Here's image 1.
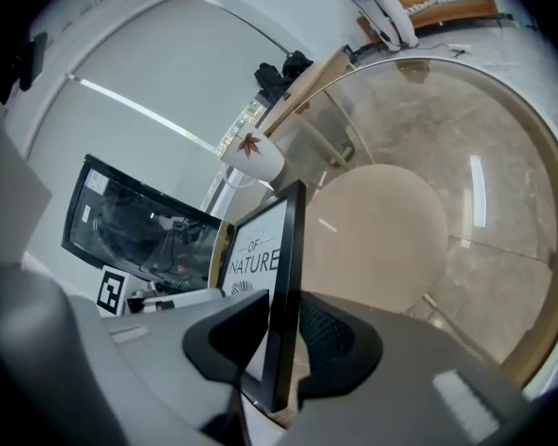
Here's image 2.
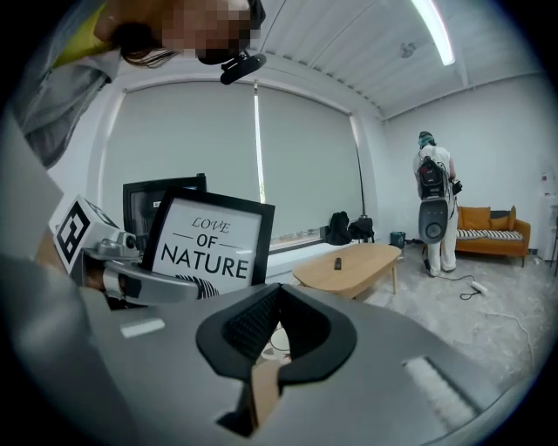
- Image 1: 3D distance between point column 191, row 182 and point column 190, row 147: 29 centimetres
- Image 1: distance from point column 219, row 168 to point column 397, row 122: 129 centimetres
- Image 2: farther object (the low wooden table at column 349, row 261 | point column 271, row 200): Point column 271, row 200
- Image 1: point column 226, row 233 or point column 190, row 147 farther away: Point column 190, row 147
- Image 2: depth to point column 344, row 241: 150 centimetres
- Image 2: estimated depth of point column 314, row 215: 157 centimetres
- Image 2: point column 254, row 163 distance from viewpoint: 128 centimetres
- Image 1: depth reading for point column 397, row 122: 50 centimetres
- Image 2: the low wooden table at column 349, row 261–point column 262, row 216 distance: 96 centimetres
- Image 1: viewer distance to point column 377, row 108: 65 centimetres
